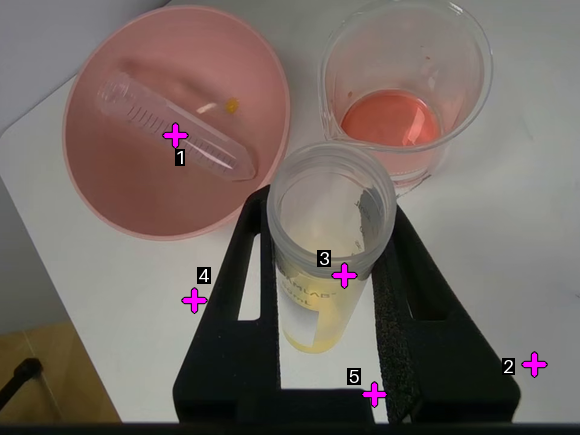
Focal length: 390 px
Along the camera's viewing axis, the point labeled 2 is 0.25 meters out.
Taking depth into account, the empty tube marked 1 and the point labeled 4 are 0.12 meters apart.
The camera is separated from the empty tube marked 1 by 0.27 meters.
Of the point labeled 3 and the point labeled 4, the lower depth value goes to the point labeled 3.
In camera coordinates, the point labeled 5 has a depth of 0.27 meters.
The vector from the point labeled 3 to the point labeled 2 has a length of 0.22 meters.
